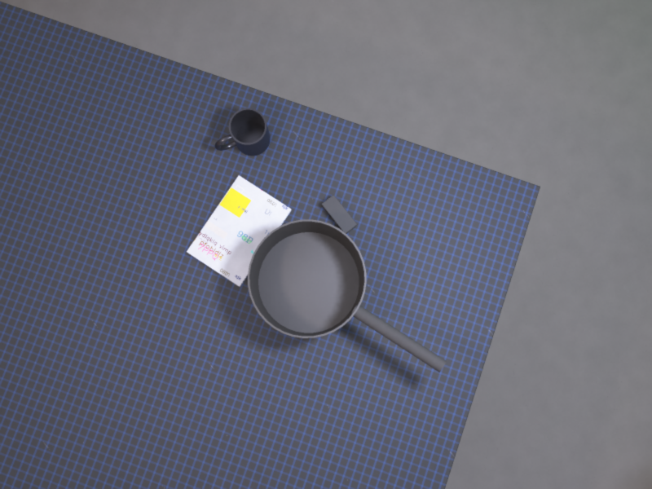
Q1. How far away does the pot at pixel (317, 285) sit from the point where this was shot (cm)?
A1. 112.2 cm.

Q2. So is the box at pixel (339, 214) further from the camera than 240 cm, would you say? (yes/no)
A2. No.

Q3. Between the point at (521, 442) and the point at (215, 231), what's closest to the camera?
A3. The point at (215, 231).

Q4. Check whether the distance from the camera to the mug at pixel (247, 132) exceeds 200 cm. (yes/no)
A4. No.

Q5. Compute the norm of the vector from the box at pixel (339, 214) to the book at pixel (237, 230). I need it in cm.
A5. 19.3 cm.

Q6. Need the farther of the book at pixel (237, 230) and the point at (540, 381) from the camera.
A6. The point at (540, 381).

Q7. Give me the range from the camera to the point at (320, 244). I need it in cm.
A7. 113.2 cm.

